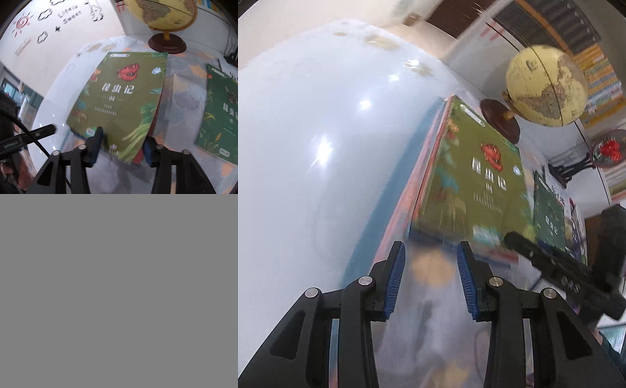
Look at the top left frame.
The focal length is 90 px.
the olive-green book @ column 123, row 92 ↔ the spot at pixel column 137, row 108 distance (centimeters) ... 3.9
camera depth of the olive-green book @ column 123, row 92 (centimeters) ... 15.2
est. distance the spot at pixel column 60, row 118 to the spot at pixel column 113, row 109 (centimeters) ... 19.6
